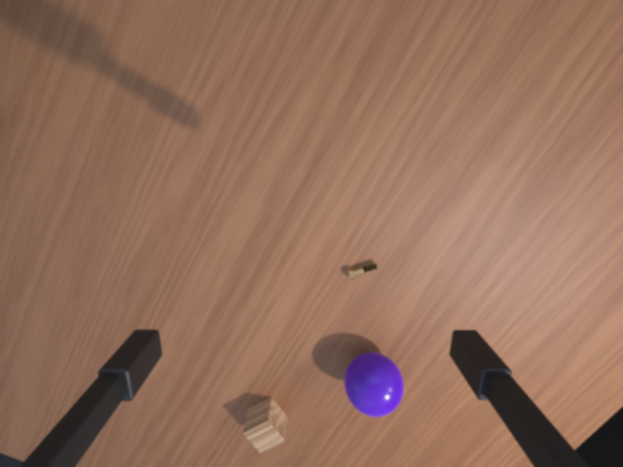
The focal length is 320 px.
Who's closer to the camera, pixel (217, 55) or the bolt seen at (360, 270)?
Pixel (217, 55)
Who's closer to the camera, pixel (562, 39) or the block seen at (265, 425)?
Pixel (562, 39)
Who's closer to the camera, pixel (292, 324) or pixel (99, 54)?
Pixel (99, 54)
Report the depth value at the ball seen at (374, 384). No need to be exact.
27 cm
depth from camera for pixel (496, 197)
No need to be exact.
27 cm
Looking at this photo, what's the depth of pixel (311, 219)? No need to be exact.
27 cm
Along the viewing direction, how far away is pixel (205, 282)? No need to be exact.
29 cm
